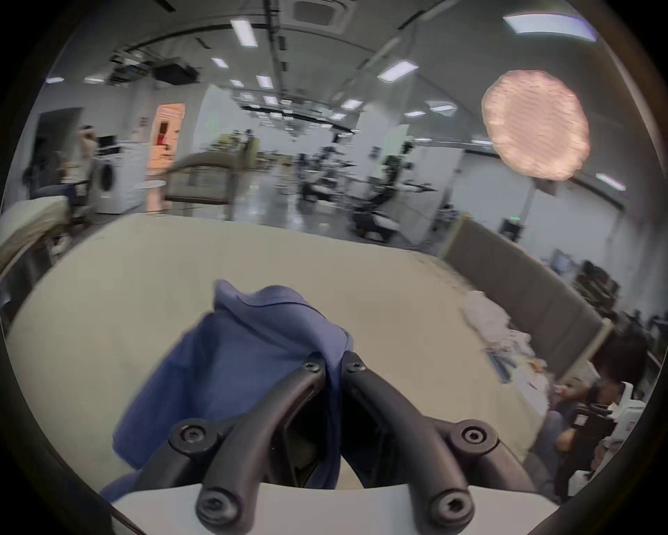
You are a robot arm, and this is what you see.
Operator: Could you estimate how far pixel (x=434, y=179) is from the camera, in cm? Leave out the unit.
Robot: 273.6
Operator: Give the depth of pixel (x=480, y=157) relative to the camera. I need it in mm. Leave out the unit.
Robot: 5733
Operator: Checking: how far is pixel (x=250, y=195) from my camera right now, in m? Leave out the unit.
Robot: 3.393
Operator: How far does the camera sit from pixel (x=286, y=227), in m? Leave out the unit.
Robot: 2.408
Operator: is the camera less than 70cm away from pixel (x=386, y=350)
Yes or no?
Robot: yes
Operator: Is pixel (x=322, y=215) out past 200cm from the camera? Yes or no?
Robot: yes
